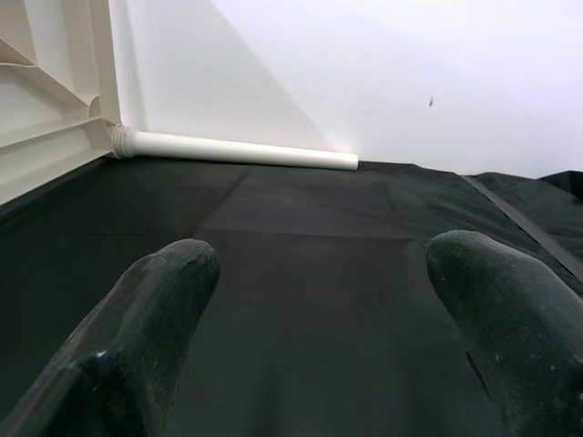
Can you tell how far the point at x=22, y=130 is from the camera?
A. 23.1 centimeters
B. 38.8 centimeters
B.
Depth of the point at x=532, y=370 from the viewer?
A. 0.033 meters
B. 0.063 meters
B.
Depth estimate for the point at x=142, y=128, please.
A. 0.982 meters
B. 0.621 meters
B.
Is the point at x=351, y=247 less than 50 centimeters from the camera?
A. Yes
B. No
A.
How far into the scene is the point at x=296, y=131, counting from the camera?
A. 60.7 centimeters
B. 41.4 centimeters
A.
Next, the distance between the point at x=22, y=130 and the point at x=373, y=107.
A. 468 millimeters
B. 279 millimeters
A.
